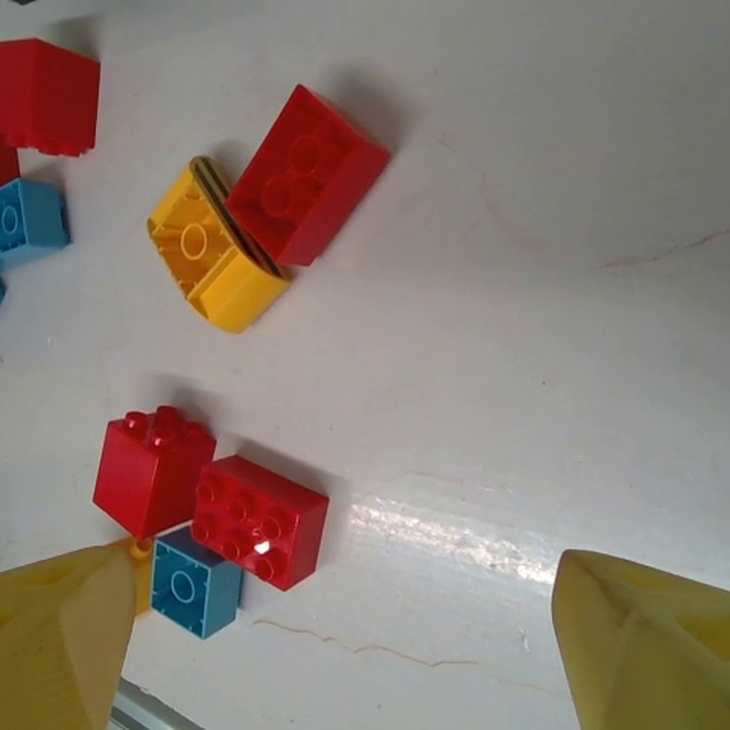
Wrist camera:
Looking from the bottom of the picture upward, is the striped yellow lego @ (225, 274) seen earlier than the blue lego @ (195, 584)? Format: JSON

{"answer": "no"}

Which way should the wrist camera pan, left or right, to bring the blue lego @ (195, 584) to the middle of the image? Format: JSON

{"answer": "left"}

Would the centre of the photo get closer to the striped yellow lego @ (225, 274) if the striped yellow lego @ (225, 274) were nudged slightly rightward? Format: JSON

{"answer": "yes"}

